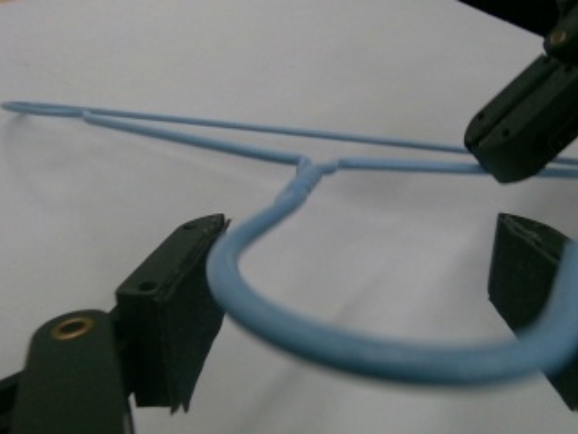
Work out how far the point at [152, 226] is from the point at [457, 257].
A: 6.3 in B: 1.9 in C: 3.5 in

A

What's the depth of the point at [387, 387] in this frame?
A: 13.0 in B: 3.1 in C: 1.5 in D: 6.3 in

D

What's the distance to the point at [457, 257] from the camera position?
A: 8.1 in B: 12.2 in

A

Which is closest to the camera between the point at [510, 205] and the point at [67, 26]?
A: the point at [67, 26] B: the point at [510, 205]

B

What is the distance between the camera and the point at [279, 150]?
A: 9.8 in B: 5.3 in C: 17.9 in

A

